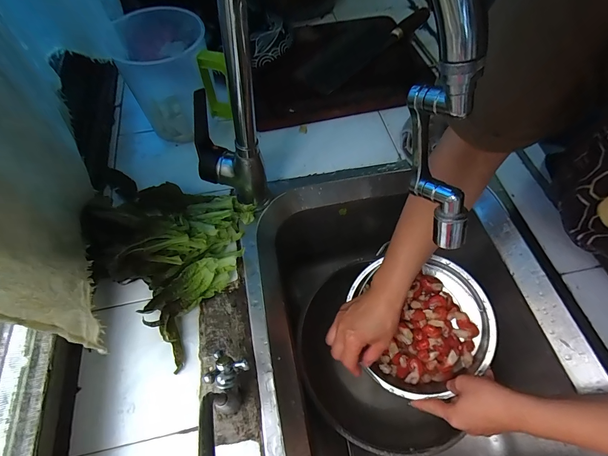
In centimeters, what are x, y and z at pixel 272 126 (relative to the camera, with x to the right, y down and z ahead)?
(-5.4, -17.2, 53.7)

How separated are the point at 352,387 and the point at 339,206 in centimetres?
32.3

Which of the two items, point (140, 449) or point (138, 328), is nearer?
point (140, 449)

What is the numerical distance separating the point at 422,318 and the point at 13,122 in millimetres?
564

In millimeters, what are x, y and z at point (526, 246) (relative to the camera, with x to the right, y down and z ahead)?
(303, 25, 434)

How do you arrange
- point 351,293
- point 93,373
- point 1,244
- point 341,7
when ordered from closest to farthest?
point 1,244, point 93,373, point 351,293, point 341,7

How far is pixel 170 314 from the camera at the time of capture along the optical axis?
1.214 ft

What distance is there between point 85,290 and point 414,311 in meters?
0.459

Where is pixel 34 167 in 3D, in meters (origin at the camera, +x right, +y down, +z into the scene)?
(-0.260, -0.058, 0.304)

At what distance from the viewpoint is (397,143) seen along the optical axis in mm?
523

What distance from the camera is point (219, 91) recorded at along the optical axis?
59.8 centimetres

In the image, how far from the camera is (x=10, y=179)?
0.279 metres

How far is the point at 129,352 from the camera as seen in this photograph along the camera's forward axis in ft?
1.205

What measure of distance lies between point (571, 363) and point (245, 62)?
49.4cm

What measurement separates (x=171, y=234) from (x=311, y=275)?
306 mm

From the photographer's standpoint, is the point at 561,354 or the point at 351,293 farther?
the point at 351,293

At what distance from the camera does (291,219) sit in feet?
1.584

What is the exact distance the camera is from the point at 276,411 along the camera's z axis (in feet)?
1.085

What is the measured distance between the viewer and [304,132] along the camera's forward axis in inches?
21.29

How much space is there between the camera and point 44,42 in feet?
1.402

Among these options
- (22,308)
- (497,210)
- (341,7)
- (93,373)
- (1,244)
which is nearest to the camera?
(22,308)

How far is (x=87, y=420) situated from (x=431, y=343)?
0.469 meters
